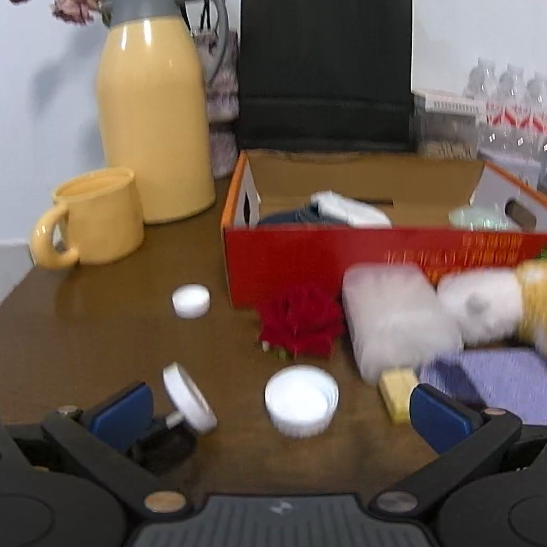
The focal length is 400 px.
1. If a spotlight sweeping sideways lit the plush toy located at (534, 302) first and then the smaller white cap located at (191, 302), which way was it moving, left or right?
Left.
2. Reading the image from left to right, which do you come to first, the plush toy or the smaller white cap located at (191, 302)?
The smaller white cap.
